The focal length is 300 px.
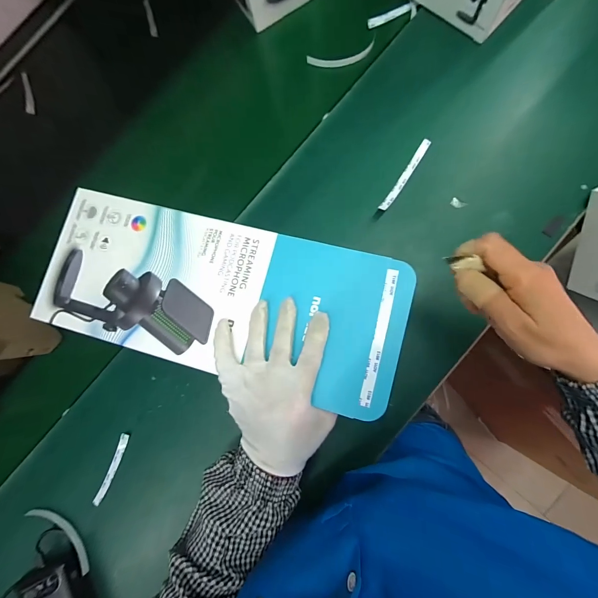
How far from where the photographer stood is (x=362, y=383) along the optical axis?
10.29 inches

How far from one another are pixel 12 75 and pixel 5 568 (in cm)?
83.3

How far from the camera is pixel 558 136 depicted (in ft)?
1.255

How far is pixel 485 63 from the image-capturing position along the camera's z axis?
42.3cm

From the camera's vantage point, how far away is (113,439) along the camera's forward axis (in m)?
0.402

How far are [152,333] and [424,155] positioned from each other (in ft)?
1.323

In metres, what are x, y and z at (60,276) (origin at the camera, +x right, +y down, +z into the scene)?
(-0.251, -0.024, 0.314)

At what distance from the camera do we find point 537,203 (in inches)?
14.75

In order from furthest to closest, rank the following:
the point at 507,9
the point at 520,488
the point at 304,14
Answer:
the point at 520,488 → the point at 304,14 → the point at 507,9

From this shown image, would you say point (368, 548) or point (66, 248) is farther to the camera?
point (66, 248)

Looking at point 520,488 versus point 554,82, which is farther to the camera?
point 520,488

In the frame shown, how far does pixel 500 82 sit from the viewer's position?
41.7 cm

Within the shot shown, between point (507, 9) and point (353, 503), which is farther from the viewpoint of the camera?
point (507, 9)

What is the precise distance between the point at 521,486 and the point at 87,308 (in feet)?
4.430

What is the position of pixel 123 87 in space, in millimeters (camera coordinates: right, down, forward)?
(-403, -488, 687)

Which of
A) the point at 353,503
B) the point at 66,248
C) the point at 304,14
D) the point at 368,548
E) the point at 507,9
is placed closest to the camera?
the point at 368,548

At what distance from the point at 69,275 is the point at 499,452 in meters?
1.318

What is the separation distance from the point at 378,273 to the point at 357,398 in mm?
113

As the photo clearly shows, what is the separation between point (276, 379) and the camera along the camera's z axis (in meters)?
0.253

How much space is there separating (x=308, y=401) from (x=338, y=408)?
0.097 ft

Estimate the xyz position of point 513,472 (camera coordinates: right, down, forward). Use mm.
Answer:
(736, 594, 1023)

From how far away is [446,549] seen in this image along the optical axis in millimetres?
201

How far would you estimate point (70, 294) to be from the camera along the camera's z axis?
1.025 feet
